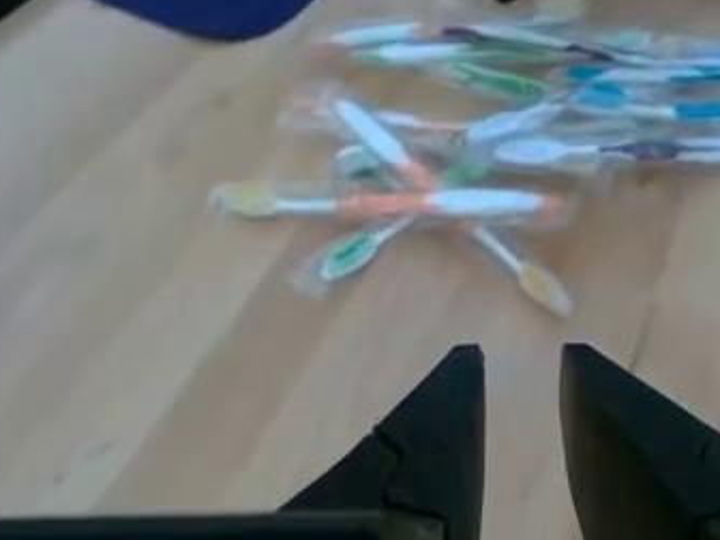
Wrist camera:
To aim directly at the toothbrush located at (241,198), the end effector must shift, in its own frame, down.
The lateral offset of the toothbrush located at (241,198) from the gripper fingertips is 13.0 cm left.
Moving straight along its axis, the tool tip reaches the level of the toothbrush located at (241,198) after 27.8 cm.
